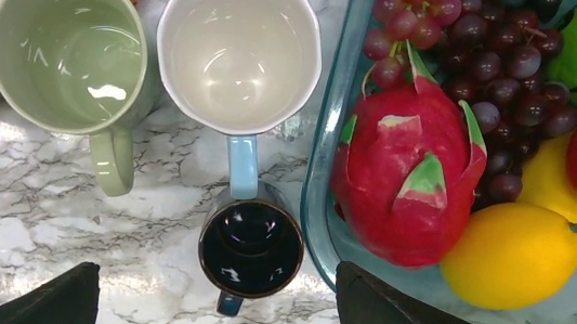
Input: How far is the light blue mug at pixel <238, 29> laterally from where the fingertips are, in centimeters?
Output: From here, 1.1 centimeters right.
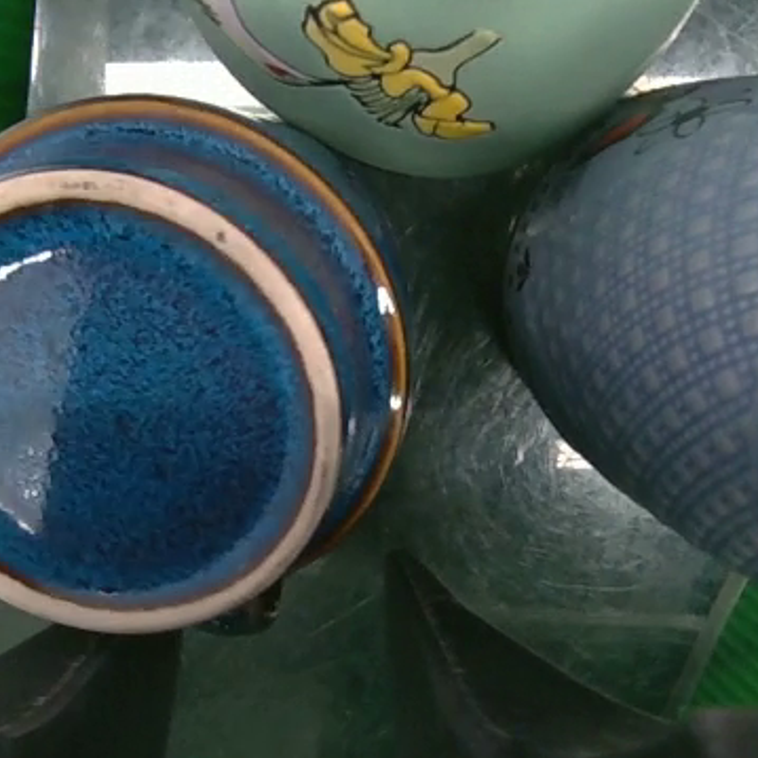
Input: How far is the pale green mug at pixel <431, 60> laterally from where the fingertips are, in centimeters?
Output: From here, 2.0 centimeters right.
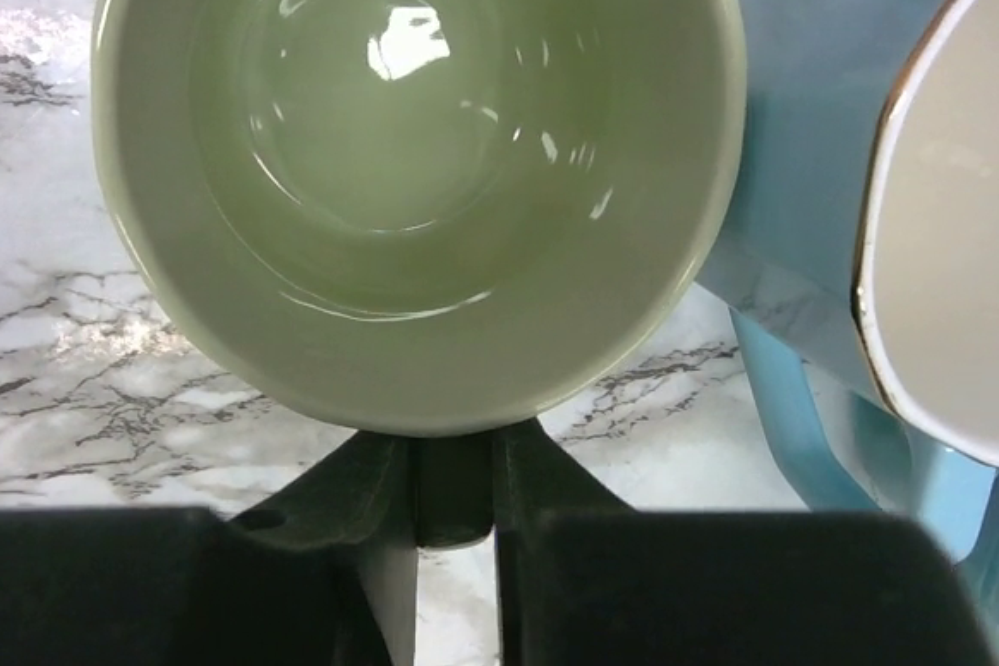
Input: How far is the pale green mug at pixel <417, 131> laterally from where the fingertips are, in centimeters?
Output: From here, 1.1 centimeters left.
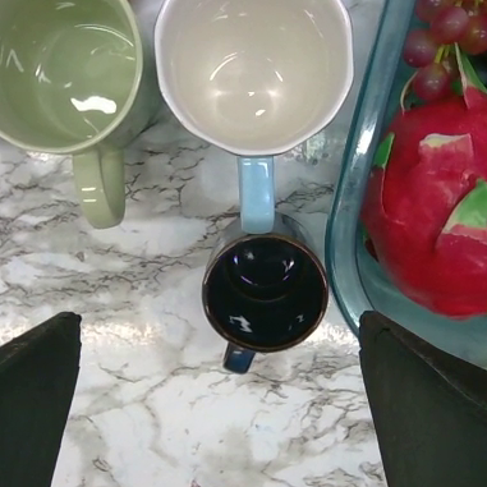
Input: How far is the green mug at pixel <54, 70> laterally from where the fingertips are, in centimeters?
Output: From here, 10.4 centimeters left.
